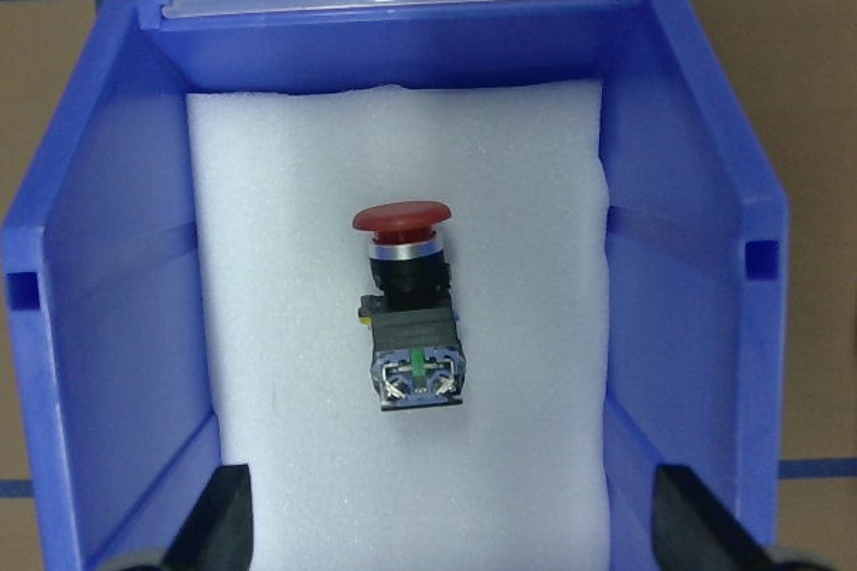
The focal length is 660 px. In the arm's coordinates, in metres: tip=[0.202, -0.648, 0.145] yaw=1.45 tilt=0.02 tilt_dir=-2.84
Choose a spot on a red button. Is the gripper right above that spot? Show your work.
Red button: pixel (408, 311)
Spot straight below the gripper: (444, 368)
Offset right in the picture ≈ -0.013 m
Offset up in the picture ≈ 0.024 m
Picture right, in the arm's axes = (cos(yaw), sin(yaw)) = (cos(1.45), sin(1.45)) = (0.121, 0.993)
Picture up, in the arm's axes = (-sin(yaw), cos(yaw)) = (-0.993, 0.121)
Move = offset right · picture right + offset up · picture up = -0.013 · (0.121, 0.993) + 0.024 · (-0.993, 0.121) = (-0.025, -0.010) m
Goal = tip + move = (0.202, -0.648) + (-0.025, -0.010) = (0.177, -0.658) m
Distance to move = √((-0.025)² + (-0.010)²) = 0.027 m
Lined up (within 0.02 m)? 0.027 ≥ 0.02, so no
